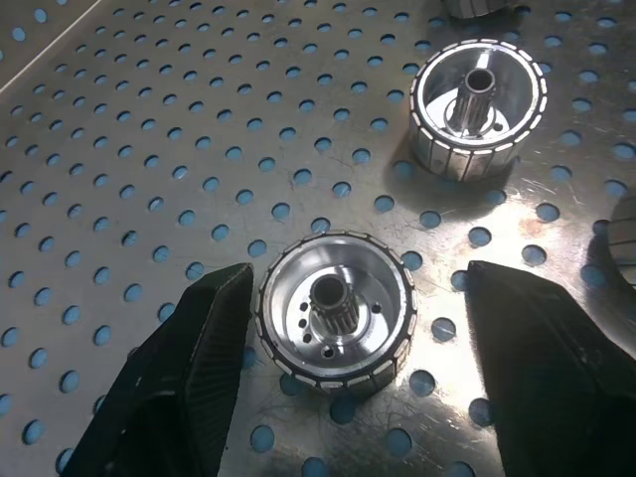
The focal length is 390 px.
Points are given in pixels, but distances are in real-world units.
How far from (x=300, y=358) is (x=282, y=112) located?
9.9 cm

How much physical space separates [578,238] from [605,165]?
2.8 cm

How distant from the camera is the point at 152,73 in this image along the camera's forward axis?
17.6 cm

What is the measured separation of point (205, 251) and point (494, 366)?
0.292 feet

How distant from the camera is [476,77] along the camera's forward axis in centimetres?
10.6

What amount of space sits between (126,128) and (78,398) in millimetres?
106

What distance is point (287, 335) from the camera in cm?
8.9

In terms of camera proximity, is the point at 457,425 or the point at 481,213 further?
the point at 481,213

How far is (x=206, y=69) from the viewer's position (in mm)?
169

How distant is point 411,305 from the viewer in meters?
0.084

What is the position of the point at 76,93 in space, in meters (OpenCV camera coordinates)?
(-0.114, -0.069, 0.179)

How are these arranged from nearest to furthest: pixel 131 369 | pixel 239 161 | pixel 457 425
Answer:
pixel 131 369 → pixel 457 425 → pixel 239 161

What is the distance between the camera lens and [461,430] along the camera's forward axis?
3.55 inches

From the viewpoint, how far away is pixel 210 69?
0.169 meters

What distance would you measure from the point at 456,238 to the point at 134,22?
19.6cm

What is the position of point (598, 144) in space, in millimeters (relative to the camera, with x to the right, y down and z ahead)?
(87, -31, 121)

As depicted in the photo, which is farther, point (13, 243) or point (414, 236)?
point (13, 243)

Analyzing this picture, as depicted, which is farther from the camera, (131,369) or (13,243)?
(13,243)

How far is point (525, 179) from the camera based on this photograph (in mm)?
119

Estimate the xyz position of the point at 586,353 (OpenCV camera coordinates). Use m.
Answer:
(0.044, 0.018, 0.063)

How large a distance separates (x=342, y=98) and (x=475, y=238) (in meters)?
0.073

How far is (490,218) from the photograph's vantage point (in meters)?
0.115

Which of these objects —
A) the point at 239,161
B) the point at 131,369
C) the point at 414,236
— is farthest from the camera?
the point at 239,161
